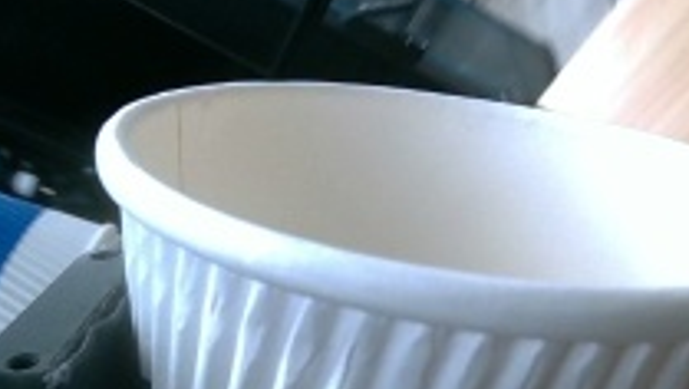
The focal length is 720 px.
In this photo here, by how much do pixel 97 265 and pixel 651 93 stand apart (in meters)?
0.36

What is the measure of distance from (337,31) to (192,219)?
150.6 cm

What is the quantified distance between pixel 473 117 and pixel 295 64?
124.6 cm

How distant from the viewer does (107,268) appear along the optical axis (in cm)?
8.6

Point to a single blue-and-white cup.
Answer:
(463, 301)

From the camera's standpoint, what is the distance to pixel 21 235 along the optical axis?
0.23 meters

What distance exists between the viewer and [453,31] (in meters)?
1.88

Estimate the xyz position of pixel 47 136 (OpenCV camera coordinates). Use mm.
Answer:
(-541, -104, 1335)

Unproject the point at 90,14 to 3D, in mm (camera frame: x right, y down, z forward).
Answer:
(-455, -322, 1323)

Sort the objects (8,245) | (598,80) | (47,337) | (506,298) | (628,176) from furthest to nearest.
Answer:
(598,80)
(8,245)
(628,176)
(47,337)
(506,298)

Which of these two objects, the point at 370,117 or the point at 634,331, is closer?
the point at 634,331

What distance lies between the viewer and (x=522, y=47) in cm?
210.0

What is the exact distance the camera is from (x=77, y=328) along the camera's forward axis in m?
0.07

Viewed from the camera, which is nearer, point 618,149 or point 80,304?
point 80,304

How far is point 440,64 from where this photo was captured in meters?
1.68

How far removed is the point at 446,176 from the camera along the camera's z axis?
11.5 centimetres

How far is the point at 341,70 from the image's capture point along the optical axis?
61.48 inches

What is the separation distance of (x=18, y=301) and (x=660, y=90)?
32.4cm
